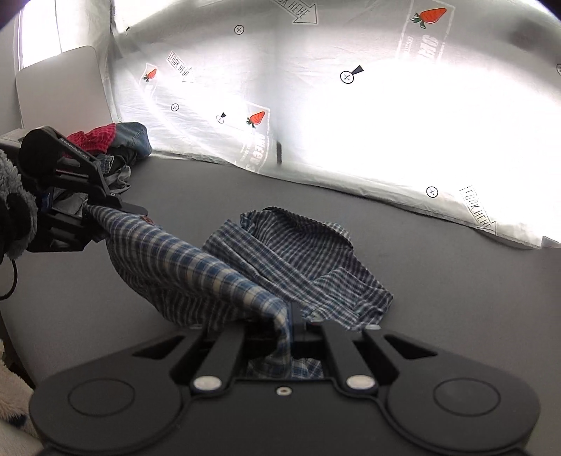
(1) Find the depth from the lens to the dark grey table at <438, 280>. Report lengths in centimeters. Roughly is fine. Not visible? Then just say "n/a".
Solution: 39 centimeters.
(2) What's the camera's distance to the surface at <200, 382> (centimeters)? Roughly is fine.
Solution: 5 centimeters.
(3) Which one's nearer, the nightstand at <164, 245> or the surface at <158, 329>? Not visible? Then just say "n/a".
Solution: n/a
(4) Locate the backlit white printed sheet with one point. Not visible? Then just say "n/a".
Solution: <350, 105>
